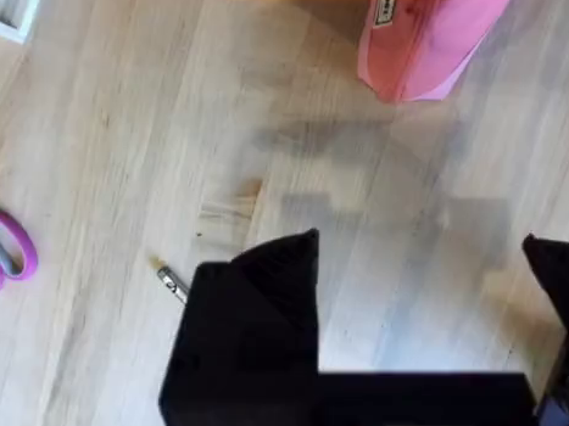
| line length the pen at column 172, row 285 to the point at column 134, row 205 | 0.079 m |
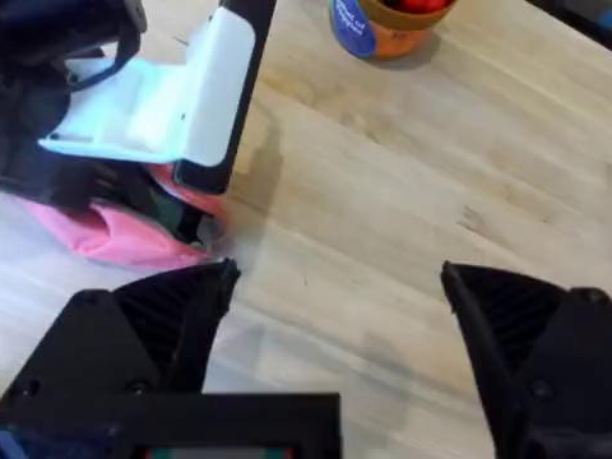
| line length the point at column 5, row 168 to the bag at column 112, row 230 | 0.093 m |
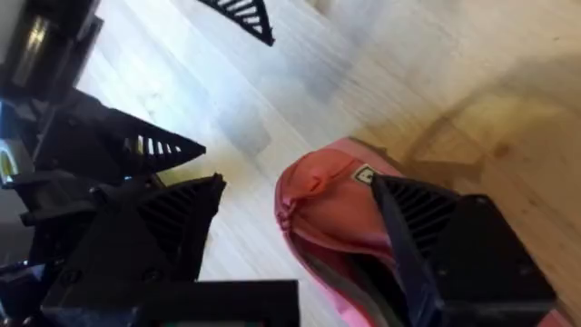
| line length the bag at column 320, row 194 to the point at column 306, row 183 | 0.011 m |
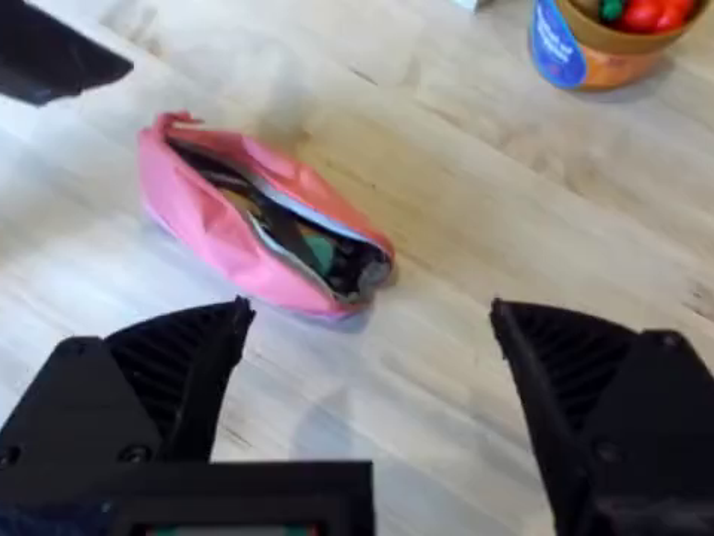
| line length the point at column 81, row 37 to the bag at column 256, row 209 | 0.155 m |
